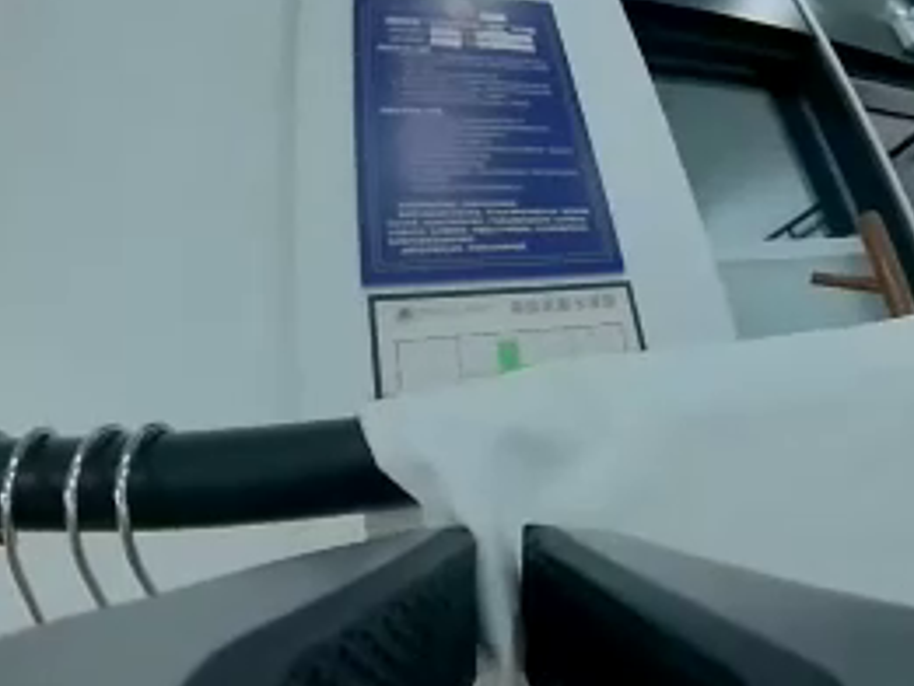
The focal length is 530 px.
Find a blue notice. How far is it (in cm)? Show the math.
Location: (478, 169)
Edge pixels: (359, 137), (583, 128)
Size in pixels = sqrt((583 - 359)^2 + (137 - 128)^2) = 224 px
True size: about 28.2 cm
Distance = focal length * true size / size in pixels = 530 * 28.2 / 224 = 66.7 cm
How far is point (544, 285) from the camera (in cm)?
57.5
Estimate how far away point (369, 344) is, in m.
0.506
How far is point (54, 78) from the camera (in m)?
0.537
